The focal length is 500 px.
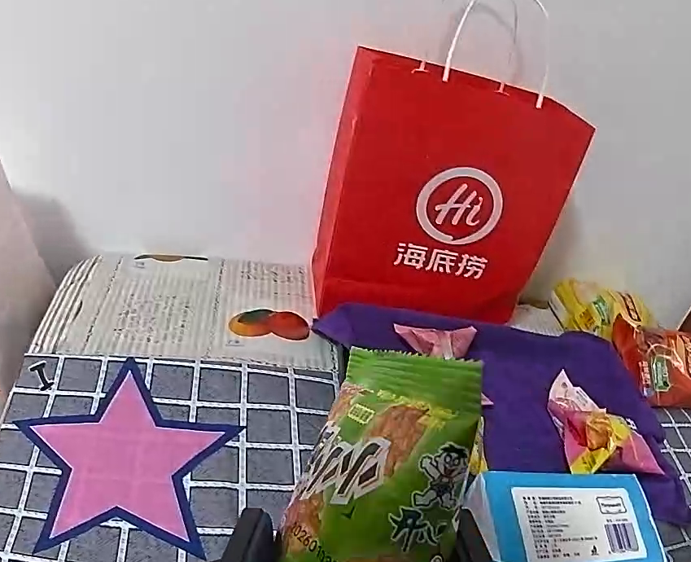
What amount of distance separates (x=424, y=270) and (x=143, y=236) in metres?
0.329

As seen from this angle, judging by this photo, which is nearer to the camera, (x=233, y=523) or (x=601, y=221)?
(x=233, y=523)

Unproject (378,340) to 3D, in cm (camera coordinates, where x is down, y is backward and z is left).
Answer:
(5.8, -48.8, -3.2)

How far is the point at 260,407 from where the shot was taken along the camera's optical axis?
0.409m

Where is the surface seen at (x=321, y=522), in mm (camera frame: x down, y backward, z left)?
(45, -86, 5)

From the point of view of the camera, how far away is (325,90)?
51.1 cm

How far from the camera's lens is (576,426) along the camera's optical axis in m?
0.422

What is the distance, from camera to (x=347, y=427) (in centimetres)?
9.6

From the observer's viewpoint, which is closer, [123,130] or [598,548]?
[598,548]

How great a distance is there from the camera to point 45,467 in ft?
1.033

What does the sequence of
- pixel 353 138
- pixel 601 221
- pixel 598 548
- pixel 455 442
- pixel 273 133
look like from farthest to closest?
pixel 601 221, pixel 273 133, pixel 353 138, pixel 598 548, pixel 455 442

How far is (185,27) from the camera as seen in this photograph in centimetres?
45.0

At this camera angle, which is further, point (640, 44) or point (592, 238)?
point (592, 238)

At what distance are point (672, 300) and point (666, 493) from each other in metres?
0.486

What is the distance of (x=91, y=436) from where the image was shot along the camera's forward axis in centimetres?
34.8

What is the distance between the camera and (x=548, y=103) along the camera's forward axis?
505 millimetres

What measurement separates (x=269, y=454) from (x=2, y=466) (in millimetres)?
221

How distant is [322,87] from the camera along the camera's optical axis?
1.671ft

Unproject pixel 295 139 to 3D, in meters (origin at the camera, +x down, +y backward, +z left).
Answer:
(-0.158, -0.538, 0.055)

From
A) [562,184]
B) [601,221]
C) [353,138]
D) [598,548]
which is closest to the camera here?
[598,548]

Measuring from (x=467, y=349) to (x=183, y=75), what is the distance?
40.4 centimetres

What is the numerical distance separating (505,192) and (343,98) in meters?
0.198

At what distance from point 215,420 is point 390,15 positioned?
429 mm
